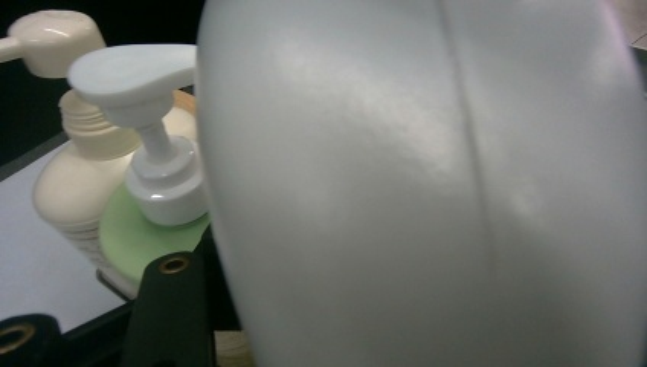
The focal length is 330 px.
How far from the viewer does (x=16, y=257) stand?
0.34m

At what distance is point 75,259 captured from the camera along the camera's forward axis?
0.34 meters

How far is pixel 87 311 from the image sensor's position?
0.997 feet

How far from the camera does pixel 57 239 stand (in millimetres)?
352

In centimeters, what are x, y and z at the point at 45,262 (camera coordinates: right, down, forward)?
(-28.2, 8.0, 33.5)

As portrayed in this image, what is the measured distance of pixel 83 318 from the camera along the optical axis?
0.30 m

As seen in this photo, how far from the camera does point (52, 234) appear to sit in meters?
0.35

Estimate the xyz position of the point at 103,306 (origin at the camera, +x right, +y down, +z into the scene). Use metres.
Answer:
(-0.205, 0.115, 0.307)

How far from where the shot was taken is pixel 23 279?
322 mm

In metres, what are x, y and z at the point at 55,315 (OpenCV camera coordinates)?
(-0.245, 0.121, 0.301)

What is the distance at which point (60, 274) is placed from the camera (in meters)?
0.33

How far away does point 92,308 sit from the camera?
30.6 cm
